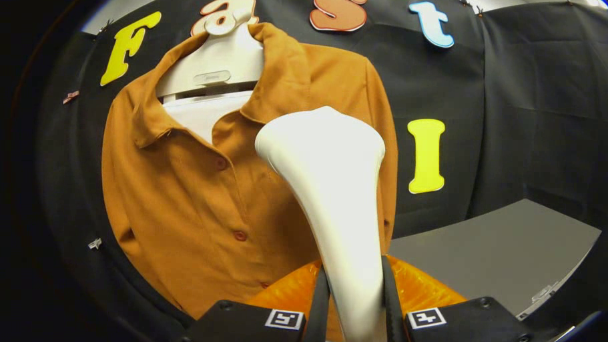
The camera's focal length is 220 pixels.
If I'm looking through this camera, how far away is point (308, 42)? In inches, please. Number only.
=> 23.2
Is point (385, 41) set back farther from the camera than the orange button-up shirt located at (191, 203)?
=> Yes
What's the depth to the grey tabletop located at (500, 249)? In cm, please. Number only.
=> 27.6
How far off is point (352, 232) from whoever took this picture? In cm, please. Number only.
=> 11.1
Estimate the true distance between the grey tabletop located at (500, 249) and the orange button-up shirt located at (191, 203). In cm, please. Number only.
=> 53.7
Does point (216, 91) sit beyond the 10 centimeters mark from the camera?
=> Yes
